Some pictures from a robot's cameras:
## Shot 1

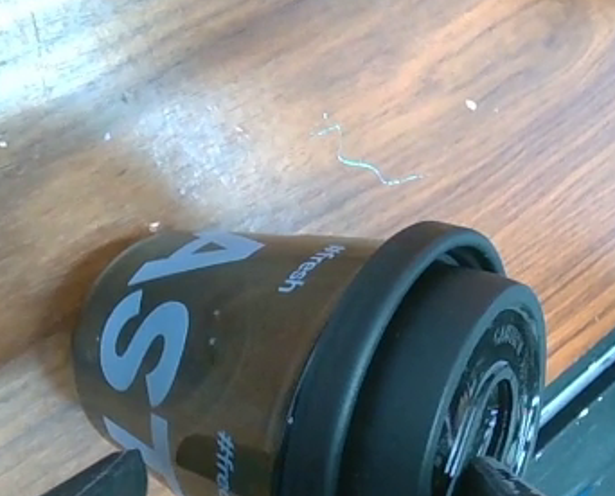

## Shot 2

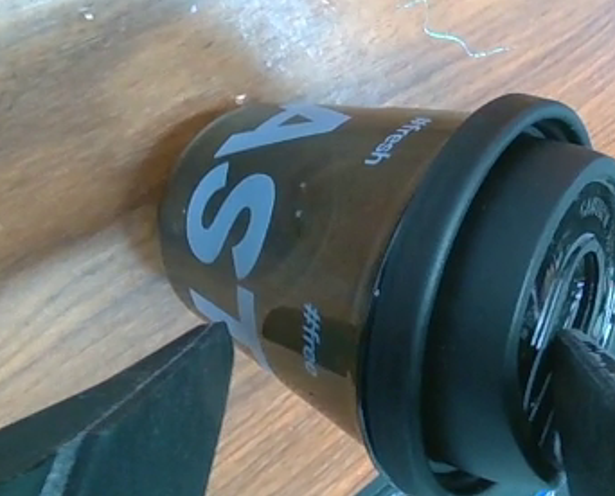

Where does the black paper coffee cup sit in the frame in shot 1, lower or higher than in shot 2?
lower

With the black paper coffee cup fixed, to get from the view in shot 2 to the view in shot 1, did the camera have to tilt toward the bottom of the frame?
no

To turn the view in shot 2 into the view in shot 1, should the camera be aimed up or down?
up

